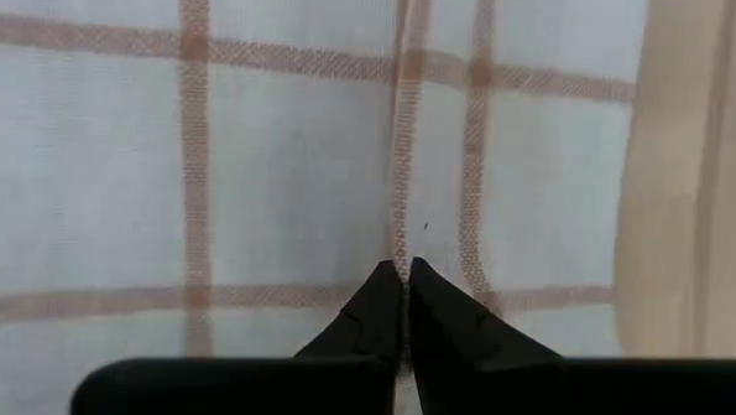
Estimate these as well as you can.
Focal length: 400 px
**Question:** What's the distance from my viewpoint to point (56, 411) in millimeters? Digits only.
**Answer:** 105

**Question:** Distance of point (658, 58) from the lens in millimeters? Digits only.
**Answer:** 143

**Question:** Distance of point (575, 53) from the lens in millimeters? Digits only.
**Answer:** 134

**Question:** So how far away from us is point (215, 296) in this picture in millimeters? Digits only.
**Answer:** 112

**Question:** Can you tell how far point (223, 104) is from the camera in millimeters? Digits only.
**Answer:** 107

